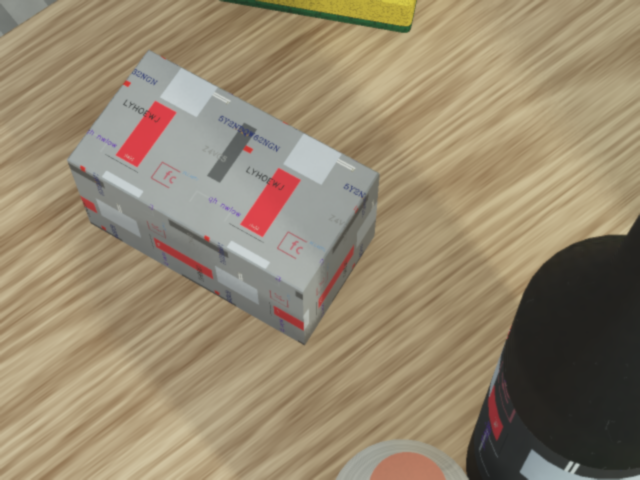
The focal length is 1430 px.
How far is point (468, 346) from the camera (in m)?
0.684
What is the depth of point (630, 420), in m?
0.467
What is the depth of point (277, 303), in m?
0.651
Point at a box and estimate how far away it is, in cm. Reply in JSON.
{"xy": [226, 195], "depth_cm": 63.5}
